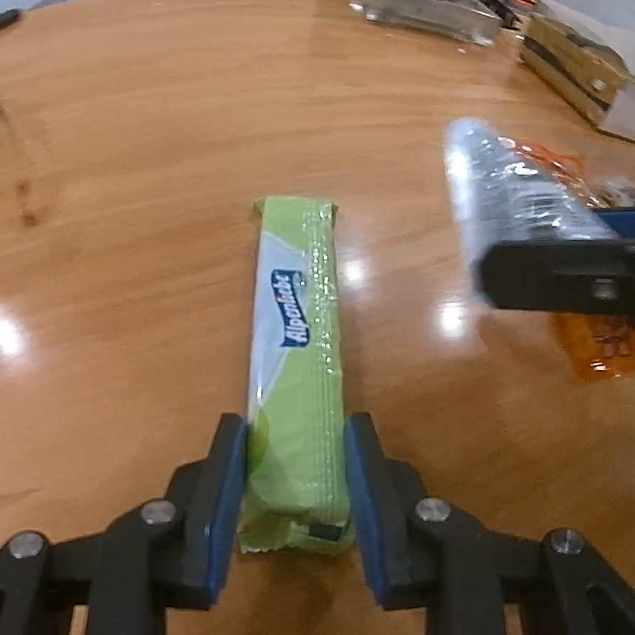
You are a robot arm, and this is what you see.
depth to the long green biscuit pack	4 inches
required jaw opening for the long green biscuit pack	1 inch
